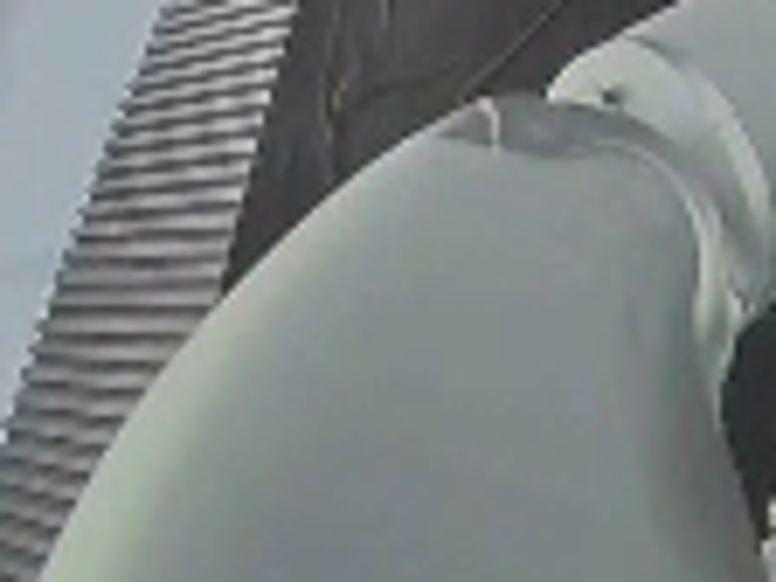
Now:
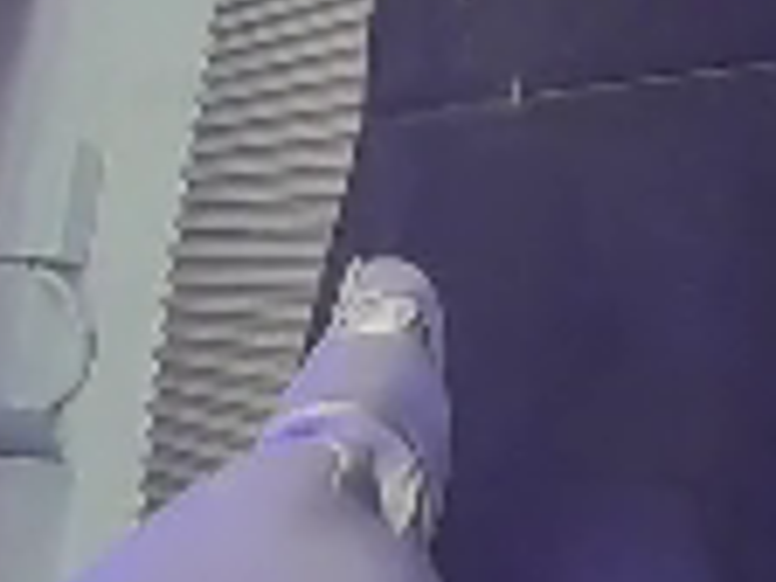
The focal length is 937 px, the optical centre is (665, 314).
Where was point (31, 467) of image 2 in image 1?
out of view
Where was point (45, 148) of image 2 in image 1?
out of view
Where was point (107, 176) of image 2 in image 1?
out of view
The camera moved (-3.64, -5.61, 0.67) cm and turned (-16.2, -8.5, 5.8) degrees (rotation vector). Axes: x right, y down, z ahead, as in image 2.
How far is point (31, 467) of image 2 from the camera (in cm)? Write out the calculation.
In image 1: out of view, so can't triangulate
Estimated depth ≈ 143.0 cm
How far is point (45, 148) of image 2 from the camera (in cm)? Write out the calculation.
In image 1: out of view, so can't triangulate
Estimated depth ≈ 152.0 cm
